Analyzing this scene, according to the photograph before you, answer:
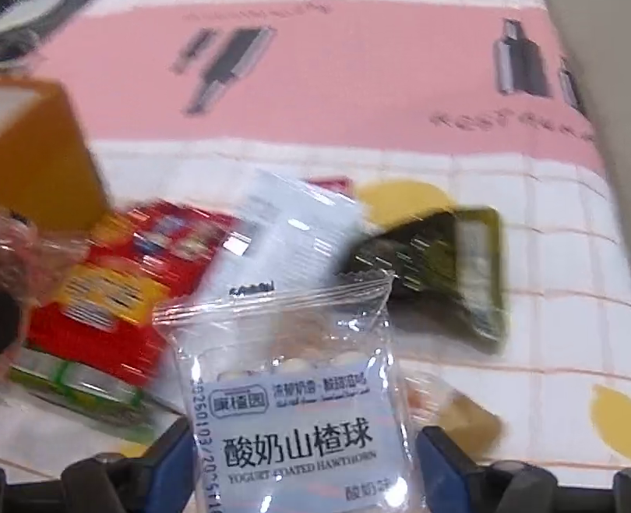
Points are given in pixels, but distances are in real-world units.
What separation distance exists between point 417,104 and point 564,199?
0.146 m

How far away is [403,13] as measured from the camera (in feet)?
1.869

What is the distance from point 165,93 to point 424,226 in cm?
29.4

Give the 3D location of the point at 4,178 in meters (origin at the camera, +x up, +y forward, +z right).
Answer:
(0.041, 0.258, -0.153)

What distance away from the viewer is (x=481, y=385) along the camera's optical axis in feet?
0.855

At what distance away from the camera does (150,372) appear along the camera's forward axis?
25.6cm

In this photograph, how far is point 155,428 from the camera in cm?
26.0

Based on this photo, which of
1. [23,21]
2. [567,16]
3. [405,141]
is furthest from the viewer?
[23,21]

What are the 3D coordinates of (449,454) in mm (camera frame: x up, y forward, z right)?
(-41, 115, 28)

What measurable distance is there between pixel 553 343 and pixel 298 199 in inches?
5.92

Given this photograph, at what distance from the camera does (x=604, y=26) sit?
1.787ft

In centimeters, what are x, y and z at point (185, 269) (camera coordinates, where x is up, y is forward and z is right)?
(-0.6, 29.4, -6.7)

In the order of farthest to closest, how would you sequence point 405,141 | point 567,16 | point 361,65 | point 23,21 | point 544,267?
point 23,21 → point 567,16 → point 361,65 → point 405,141 → point 544,267

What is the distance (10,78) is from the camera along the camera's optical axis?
0.970 feet

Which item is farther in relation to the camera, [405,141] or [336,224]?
[405,141]

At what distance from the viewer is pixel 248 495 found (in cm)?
12.4

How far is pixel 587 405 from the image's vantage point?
245 mm

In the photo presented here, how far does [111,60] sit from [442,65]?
336 millimetres

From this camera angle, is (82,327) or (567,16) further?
(567,16)

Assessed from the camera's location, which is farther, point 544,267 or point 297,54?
point 297,54

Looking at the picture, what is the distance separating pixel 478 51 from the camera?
496mm

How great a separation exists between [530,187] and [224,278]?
0.660 feet

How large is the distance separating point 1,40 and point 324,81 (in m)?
1.476
